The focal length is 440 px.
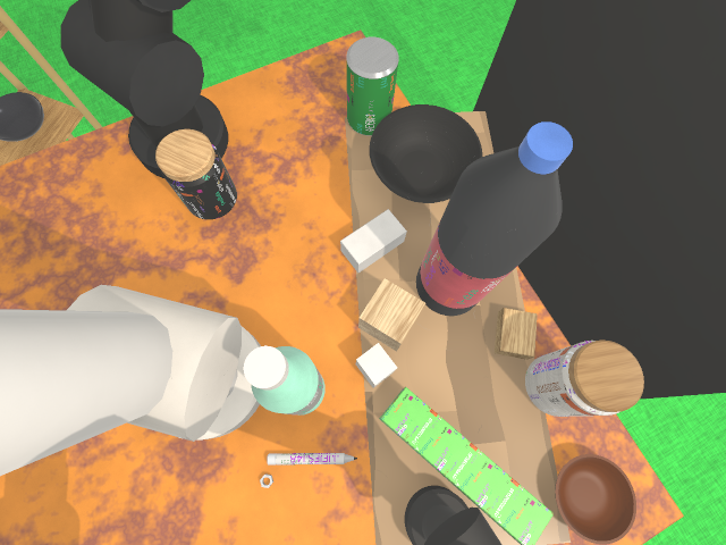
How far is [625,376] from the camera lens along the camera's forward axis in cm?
42.0

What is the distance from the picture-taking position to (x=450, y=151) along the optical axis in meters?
0.631

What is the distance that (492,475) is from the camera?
1.544ft

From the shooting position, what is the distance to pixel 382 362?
1.626 feet

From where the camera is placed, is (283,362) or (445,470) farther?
(445,470)

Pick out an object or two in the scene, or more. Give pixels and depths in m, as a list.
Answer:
- marker [309, 458]: 0.495 m
- bottle [290, 378]: 0.345 m
- block [515, 334]: 0.533 m
- jar [585, 380]: 0.418 m

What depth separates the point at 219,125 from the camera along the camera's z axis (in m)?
0.609

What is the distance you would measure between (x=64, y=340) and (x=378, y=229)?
389 millimetres

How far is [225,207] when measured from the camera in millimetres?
583

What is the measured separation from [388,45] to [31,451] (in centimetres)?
53.9

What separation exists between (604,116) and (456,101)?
39.90 inches

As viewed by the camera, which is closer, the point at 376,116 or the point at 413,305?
the point at 413,305

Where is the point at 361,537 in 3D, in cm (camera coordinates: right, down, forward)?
(-0.2, 29.2, 48.1)

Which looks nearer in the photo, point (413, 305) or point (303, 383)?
point (303, 383)

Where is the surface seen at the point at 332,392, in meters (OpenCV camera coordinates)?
(-0.037, 0.146, 0.530)

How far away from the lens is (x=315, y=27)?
1825 millimetres

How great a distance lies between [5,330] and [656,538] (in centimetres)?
162.2

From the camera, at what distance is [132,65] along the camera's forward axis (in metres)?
0.440
